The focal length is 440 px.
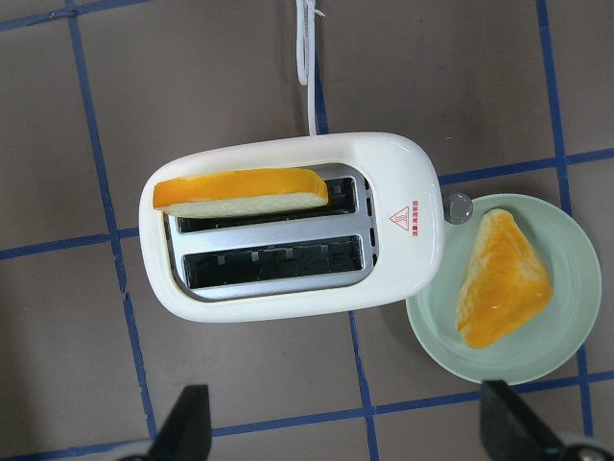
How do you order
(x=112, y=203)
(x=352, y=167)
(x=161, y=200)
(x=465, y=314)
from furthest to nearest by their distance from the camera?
(x=112, y=203)
(x=465, y=314)
(x=352, y=167)
(x=161, y=200)

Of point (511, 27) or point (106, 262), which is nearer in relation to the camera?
point (511, 27)

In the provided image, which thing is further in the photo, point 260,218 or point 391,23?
point 391,23

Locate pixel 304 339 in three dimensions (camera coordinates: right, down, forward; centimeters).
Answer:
(-0.9, 12.4, 49.1)

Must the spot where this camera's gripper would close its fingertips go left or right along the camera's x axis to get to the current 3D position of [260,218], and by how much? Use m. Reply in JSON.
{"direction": "left", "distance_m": 0.050}

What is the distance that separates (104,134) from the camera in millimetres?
475

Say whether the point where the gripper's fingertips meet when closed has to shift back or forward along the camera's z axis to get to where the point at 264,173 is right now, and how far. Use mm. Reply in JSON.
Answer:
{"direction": "forward", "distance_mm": 84}

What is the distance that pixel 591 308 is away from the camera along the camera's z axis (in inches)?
18.00

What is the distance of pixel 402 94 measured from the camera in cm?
46.4

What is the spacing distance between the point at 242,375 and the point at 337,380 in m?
0.107

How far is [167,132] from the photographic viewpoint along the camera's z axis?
473 mm

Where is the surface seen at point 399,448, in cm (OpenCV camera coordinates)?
(9.8, 24.9, 50.0)

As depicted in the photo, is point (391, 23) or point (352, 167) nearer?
point (352, 167)

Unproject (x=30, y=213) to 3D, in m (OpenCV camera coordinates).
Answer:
(-0.311, -0.015, 0.486)

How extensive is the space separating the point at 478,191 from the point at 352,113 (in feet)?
0.514

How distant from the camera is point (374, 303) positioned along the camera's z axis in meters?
0.326

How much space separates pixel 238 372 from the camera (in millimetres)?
498

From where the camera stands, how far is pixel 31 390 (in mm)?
509

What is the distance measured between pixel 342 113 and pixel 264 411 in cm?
34.0

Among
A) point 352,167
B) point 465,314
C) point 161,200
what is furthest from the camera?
point 465,314

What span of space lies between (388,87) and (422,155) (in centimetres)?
17.6

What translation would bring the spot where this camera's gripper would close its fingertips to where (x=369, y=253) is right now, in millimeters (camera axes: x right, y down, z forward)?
(31, -42, 162)

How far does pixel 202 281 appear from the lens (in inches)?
13.37

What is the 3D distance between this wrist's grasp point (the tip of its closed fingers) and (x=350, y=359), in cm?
34.4

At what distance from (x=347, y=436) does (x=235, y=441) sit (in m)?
0.128

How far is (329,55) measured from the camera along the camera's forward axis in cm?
46.1

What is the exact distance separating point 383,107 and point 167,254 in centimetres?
27.2
